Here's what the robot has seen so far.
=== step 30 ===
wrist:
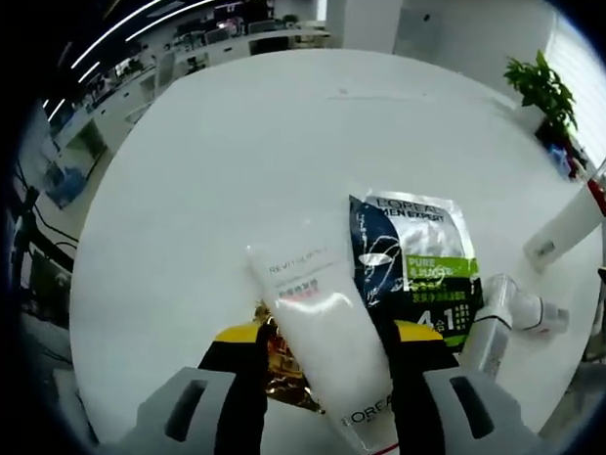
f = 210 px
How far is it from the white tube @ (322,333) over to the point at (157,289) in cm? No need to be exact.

14

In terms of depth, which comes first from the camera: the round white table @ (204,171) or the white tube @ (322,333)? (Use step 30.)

white tube

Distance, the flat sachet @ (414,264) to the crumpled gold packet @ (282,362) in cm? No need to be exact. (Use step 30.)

11

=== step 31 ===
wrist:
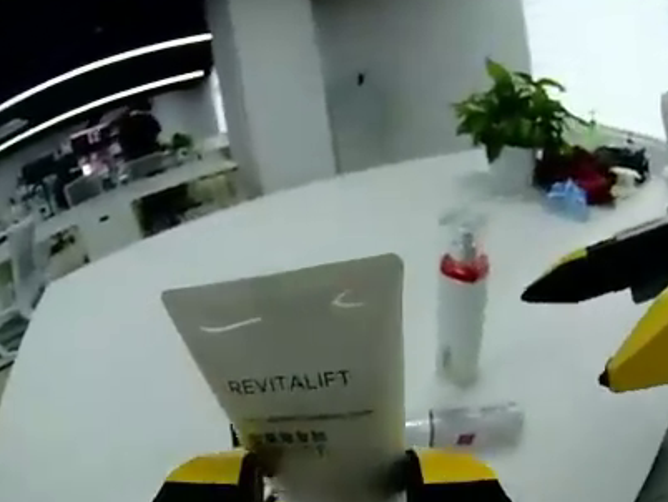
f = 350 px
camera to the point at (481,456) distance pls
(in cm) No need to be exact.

24

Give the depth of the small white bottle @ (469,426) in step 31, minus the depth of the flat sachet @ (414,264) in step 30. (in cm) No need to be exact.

11

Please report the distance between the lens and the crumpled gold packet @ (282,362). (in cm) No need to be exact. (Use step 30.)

11

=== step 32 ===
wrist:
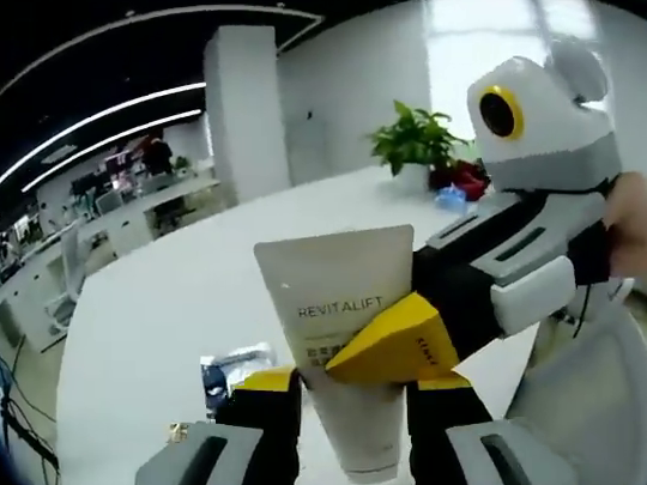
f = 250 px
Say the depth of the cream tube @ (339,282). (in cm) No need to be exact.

8

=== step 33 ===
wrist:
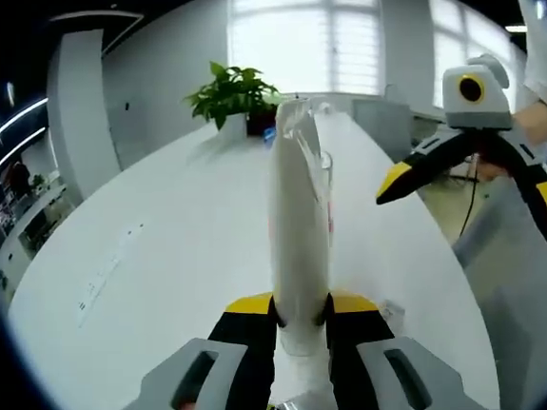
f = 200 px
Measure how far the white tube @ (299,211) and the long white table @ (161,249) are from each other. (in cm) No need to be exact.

32

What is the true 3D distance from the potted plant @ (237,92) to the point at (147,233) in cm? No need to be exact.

66

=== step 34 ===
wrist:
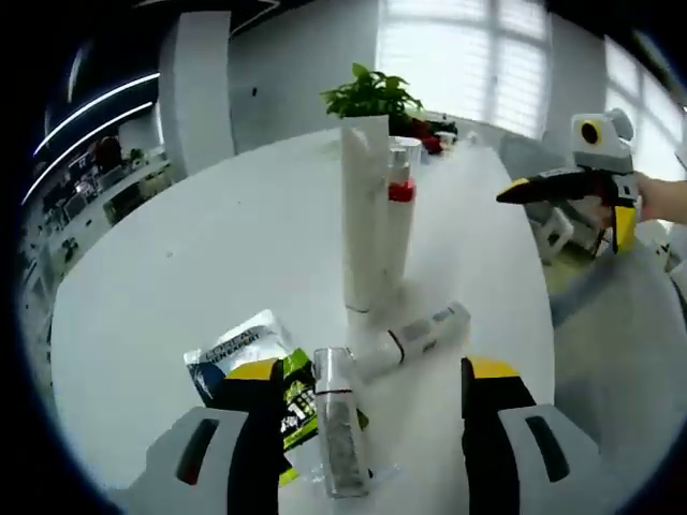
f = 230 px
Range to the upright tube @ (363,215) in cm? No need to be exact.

14

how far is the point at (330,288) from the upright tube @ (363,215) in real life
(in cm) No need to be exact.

15

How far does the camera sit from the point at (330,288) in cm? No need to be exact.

26

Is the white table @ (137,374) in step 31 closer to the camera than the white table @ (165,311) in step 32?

Yes.

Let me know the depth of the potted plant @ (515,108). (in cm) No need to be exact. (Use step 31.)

85

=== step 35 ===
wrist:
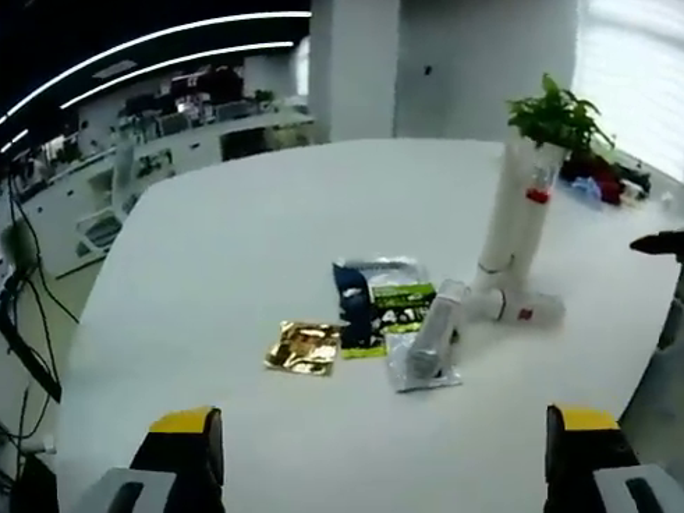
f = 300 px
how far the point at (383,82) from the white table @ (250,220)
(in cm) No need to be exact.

272

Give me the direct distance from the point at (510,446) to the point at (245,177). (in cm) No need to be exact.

82

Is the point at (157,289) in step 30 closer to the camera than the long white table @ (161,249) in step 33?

Yes.

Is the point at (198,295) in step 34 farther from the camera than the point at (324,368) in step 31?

Yes.

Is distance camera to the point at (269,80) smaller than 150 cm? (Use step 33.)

No.

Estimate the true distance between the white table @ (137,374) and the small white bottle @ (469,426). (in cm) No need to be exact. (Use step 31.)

41

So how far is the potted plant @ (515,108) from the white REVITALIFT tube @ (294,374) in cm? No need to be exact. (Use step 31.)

104

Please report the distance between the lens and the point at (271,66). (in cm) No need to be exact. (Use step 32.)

235

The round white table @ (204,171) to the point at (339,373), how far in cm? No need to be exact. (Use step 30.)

22

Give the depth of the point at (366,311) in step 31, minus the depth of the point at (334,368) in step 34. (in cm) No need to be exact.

-8

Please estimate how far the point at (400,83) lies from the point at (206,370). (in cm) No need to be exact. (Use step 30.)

57

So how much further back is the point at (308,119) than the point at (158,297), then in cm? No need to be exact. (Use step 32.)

257

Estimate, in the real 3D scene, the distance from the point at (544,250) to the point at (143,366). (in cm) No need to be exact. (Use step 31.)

69

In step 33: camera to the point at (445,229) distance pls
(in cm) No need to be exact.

117

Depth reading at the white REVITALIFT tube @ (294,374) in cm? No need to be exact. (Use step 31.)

8

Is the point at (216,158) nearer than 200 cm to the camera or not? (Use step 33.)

Yes.

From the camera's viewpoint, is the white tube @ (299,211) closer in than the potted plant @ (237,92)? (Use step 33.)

Yes.

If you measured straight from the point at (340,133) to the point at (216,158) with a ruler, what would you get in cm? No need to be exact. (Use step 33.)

56

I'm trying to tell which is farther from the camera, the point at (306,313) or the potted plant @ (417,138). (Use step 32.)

potted plant @ (417,138)

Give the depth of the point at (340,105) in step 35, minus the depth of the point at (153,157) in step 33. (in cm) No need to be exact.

164

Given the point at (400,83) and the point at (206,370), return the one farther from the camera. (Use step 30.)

point at (400,83)

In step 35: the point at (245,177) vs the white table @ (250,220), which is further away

point at (245,177)

